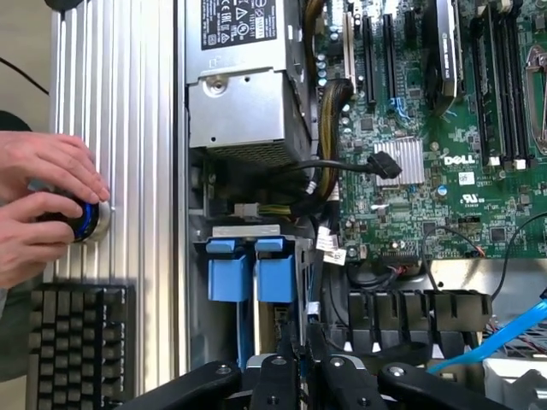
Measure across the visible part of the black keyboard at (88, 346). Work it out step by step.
True size ≈ 12.3 cm
Endpoints: (29, 345), (133, 347)
Size in pixels = √((133 − 29)² + (347 − 345)²) = 104 px
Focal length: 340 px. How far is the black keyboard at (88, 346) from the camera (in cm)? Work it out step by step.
Distance = focal length × true size ÷ size in pixels = 340 × 12.3 ÷ 104 = 40.2 cm
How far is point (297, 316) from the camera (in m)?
0.211
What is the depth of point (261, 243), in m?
0.206
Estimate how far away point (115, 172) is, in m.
0.423
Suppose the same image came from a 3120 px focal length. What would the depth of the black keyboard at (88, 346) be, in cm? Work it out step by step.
Distance = focal length × true size ÷ size in pixels = 3120 × 12.3 ÷ 104 = 369.0 cm
